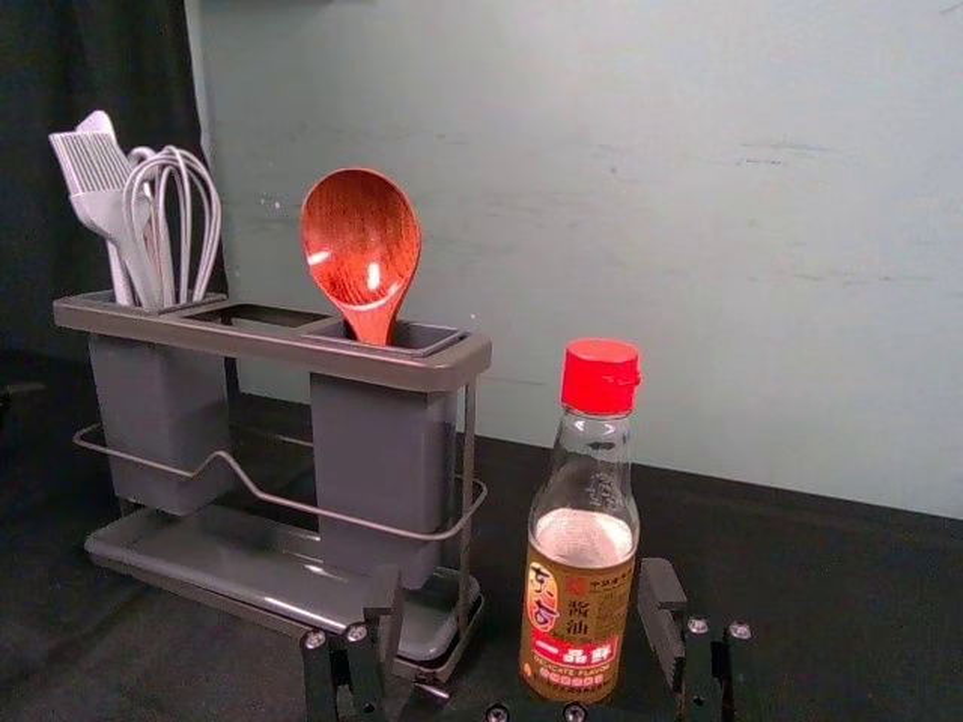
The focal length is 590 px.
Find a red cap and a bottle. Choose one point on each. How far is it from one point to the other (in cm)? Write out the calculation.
Red cap: at (604, 369), depth ≈ 22.1 cm
Bottle: at (583, 519), depth ≈ 24.2 cm
Gap across the image ≈ 6.2 cm
Depth gap = 24.2 − 22.1 = 2.1 cm
Distance = √(gap across the image² + depth gap²) = √(6.2² + 2.1²) = 6.5 cm
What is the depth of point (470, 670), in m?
0.299
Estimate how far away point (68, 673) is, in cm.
28.6
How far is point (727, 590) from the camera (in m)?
0.366
